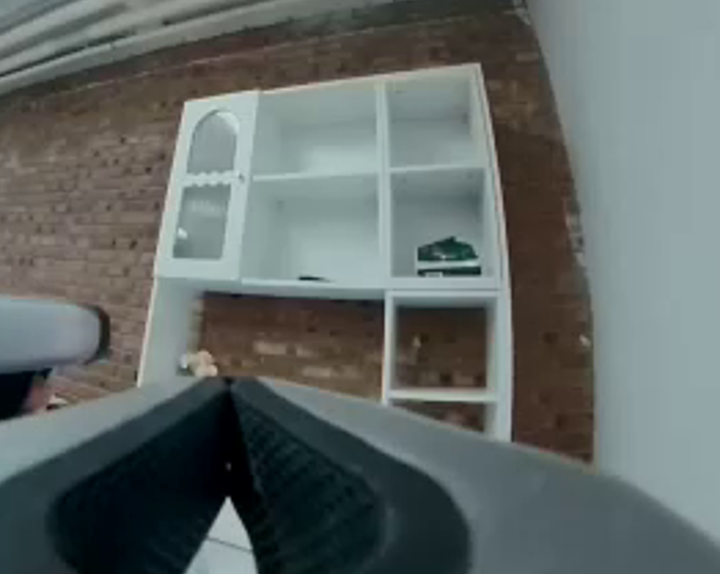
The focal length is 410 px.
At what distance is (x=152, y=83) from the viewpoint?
6.054ft

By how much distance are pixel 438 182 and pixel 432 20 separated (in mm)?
920

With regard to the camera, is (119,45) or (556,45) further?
(119,45)

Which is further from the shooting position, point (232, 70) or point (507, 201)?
point (232, 70)

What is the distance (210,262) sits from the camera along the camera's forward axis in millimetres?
1230

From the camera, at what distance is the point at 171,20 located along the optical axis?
1.689 meters

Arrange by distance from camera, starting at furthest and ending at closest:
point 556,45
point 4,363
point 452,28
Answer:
point 452,28, point 556,45, point 4,363

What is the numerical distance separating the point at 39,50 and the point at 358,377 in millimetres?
2479

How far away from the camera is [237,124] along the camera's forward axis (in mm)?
1295

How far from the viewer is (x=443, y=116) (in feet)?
4.786

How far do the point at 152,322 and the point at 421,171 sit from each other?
3.118 ft

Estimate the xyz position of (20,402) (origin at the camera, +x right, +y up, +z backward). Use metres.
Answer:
(-0.133, -0.058, -0.140)

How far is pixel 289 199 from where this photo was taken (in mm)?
1424

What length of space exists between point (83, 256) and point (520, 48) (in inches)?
85.55

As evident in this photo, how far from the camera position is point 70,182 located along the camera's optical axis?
5.942 feet

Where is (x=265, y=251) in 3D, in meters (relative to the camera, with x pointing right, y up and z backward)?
(-0.309, 0.112, -1.371)

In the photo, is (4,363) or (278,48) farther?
(278,48)

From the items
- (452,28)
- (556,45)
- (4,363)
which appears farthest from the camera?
(452,28)

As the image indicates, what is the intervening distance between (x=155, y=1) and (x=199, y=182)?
116.1 centimetres

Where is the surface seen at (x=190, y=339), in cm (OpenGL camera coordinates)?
(-63.1, -22.3, -154.9)

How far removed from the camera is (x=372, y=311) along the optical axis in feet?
4.832

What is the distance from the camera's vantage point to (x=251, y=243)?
128.1 cm

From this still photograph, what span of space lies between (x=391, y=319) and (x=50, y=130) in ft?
7.521
